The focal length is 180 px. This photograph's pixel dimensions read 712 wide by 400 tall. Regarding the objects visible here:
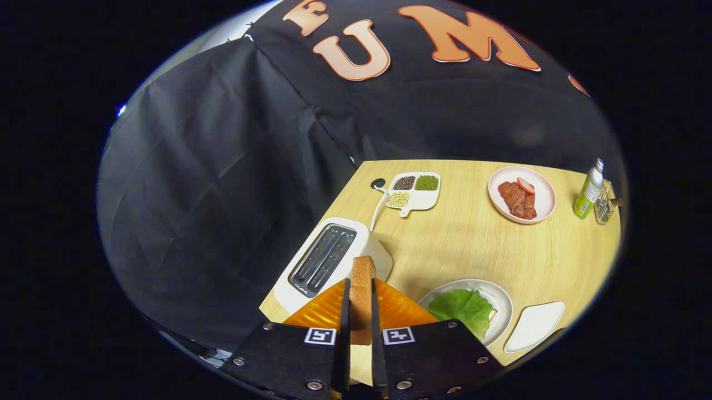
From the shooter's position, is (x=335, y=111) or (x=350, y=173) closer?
(x=335, y=111)

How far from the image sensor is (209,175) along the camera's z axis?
1.904 ft

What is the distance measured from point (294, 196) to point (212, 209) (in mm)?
441

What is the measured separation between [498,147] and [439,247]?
46.7 centimetres

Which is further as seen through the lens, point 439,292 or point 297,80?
point 297,80

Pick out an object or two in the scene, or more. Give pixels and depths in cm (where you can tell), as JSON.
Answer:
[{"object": "grey plate", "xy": [498, 300], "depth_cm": 21.6}, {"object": "glass shaker", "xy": [603, 208]}, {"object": "green bottle", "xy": [588, 191]}, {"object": "leafy greens", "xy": [461, 308], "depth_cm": 24.4}, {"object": "white toaster", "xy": [328, 261], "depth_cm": 28.1}, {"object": "pink plate", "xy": [548, 194]}]

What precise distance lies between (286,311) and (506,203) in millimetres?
674

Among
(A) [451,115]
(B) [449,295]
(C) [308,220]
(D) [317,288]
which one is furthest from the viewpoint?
(C) [308,220]

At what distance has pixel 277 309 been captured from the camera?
417 mm

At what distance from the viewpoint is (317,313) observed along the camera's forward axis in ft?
0.285

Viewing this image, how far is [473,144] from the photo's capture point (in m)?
0.534

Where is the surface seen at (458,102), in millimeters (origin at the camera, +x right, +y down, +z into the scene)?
(315, -389, 434)

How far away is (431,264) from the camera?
35.8 cm

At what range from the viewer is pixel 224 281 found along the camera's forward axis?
2.129 ft

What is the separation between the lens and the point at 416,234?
0.428 metres

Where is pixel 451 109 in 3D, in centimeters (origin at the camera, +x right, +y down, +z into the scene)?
(30.3, -37.8, 47.4)

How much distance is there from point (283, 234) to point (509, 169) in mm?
1020

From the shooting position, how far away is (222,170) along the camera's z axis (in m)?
0.625
